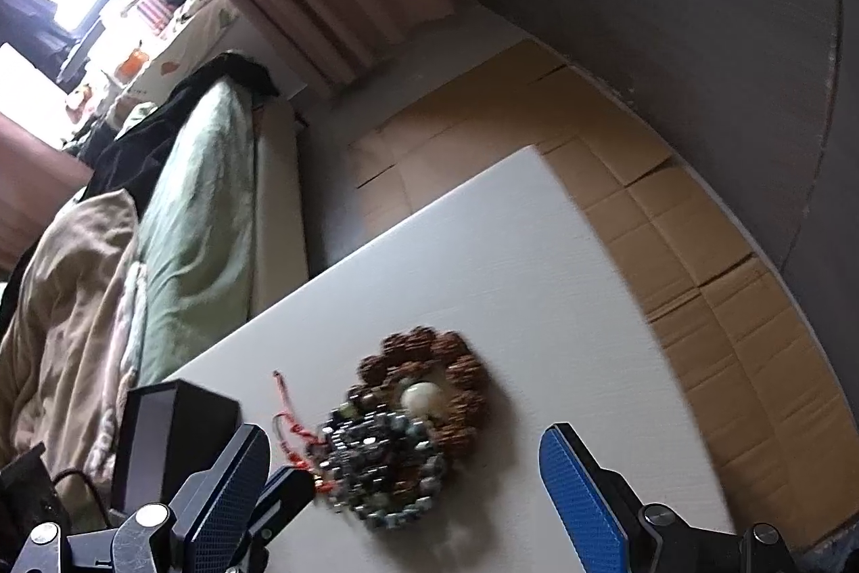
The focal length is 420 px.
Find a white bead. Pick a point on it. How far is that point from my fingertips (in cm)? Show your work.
Where the fingertips would meet: at (404, 436), depth ≈ 12.9 cm
White bead: at (423, 400), depth ≈ 20.6 cm
Forward = object depth - fingertip depth = 20.6 - 12.9 = 7.7 cm
Right of the fingertips ≈ 1.0 cm
Down from the fingertips ≈ 0.3 cm
Total distance = √(forward² + right² + down²) = √(7.7² + 1.0² + 0.3²) = 7.8 cm
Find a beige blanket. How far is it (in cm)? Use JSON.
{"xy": [63, 345], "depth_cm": 49.5}
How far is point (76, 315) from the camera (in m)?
0.516
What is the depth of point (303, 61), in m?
1.254
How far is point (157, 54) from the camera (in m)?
1.180
